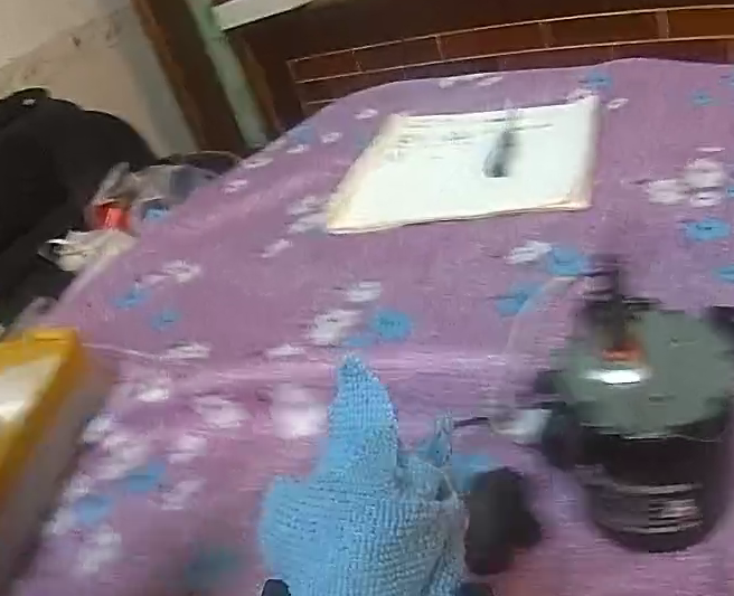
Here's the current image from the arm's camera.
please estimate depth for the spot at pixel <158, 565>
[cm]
25.3 centimeters.
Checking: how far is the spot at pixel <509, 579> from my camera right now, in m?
0.201 meters.
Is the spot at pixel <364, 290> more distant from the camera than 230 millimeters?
Yes.
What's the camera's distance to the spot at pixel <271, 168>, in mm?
618 millimeters.
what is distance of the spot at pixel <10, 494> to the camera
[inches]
10.9 inches.
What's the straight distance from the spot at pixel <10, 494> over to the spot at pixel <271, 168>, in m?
0.405 meters.
